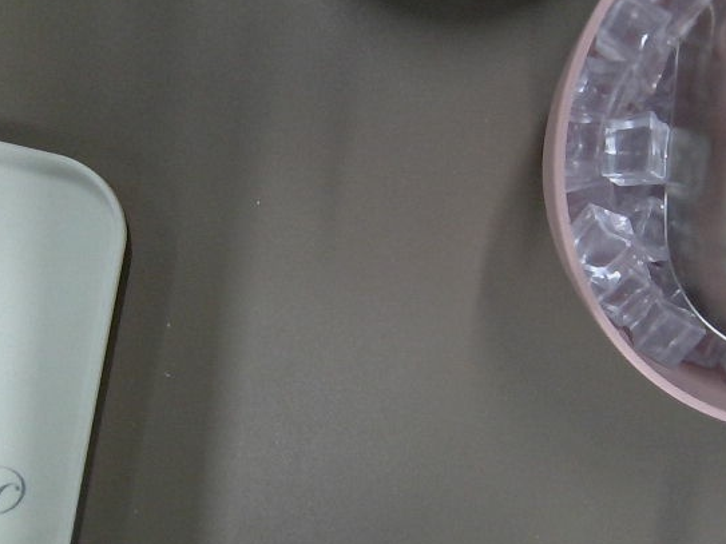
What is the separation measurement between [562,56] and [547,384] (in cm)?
16.2

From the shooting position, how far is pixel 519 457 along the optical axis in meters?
0.320

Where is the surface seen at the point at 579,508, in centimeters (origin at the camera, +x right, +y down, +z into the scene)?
(11.5, 12.6, 32.5)

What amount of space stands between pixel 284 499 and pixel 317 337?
87 mm

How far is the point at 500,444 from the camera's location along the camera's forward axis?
0.319 meters

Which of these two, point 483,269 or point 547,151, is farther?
point 483,269

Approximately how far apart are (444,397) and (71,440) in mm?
189

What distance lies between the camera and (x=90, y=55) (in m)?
0.291

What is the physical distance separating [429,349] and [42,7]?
0.243 m

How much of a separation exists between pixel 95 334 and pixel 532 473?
0.766 ft

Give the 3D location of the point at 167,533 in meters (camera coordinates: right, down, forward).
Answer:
(-0.101, 0.136, 0.321)

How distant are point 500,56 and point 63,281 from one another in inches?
9.31

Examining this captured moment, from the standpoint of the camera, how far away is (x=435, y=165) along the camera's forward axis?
0.301 m

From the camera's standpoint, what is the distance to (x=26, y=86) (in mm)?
292

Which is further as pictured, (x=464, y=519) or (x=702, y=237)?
(x=464, y=519)

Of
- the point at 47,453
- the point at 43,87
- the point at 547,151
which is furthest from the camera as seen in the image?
the point at 47,453

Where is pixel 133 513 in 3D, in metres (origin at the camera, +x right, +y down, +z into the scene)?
(-0.118, 0.125, 0.319)

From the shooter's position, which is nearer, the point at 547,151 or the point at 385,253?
the point at 547,151

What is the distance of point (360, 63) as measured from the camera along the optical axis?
0.294 m

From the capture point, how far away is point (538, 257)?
0.307m

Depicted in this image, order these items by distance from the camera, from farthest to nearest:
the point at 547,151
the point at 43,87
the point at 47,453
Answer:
1. the point at 47,453
2. the point at 43,87
3. the point at 547,151

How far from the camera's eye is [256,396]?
0.313 meters

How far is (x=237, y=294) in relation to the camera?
0.306m
